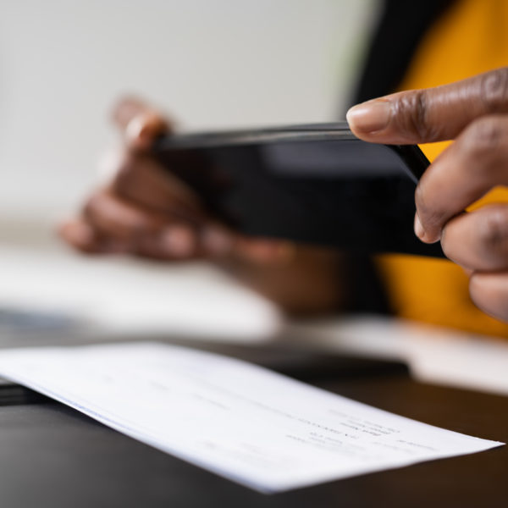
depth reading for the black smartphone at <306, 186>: 19.3 in
